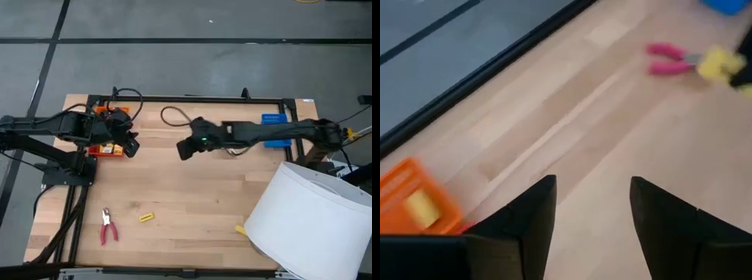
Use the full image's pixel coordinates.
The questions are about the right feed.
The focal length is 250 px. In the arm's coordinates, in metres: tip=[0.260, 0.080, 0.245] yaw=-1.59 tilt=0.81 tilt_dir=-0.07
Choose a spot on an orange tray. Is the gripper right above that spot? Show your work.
Orange tray: at (381, 206)
Where the gripper would land: (567, 240)
Offset right in the picture ≈ -0.251 m
Offset up in the picture ≈ 0.039 m
Picture right, in the arm's axes = (cos(yaw), sin(yaw)) = (cos(-1.59), sin(-1.59)) = (-0.019, -1.000)
Picture up, in the arm's axes = (-sin(yaw), cos(yaw)) = (1.000, -0.019)
Move = offset right · picture right + offset up · picture up = -0.251 · (-0.019, -1.000) + 0.039 · (1.000, -0.019) = (0.044, 0.250) m
Goal = tip + move = (0.260, 0.080) + (0.044, 0.250) = (0.304, 0.330) m
Length of the move = √(0.044² + 0.250²) = 0.254 m
Lined up (within 0.02 m)? 0.254 ≥ 0.02, so no
